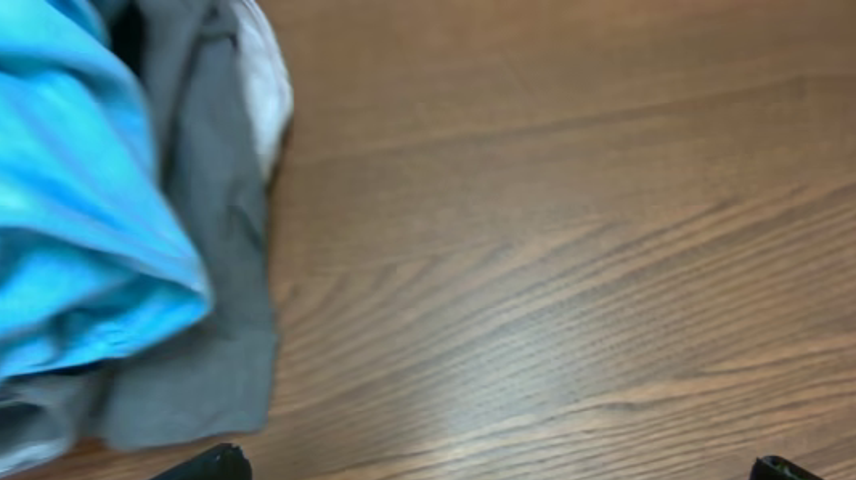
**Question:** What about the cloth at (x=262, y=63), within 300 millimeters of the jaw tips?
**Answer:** No

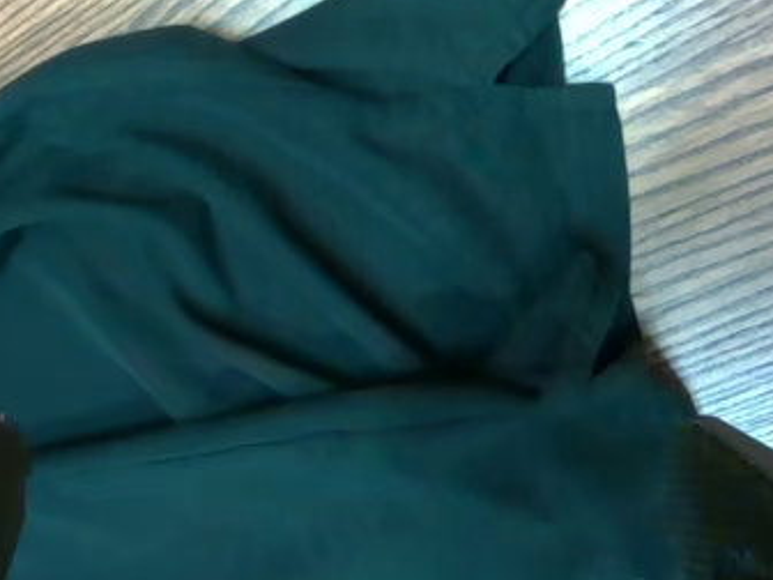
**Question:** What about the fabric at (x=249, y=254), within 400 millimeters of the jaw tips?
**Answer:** Yes

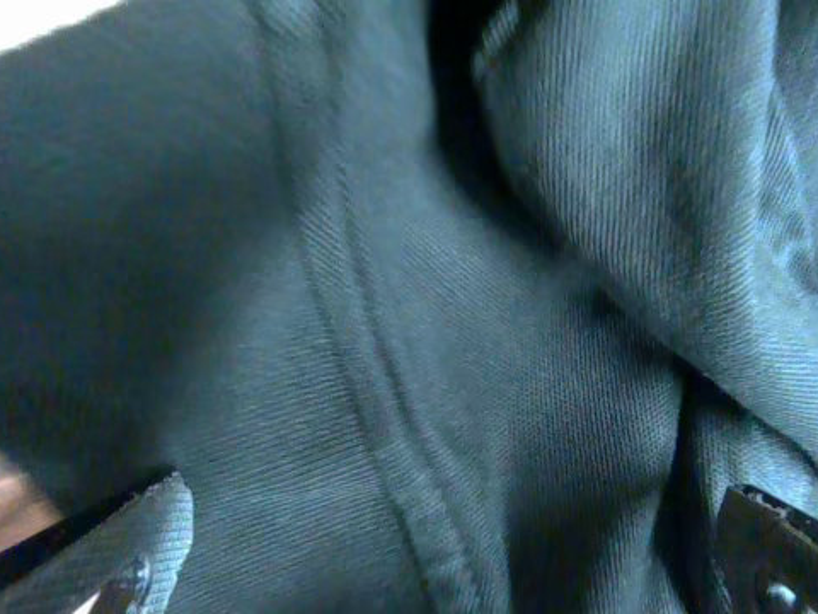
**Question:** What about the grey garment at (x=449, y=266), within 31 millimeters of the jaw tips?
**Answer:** No

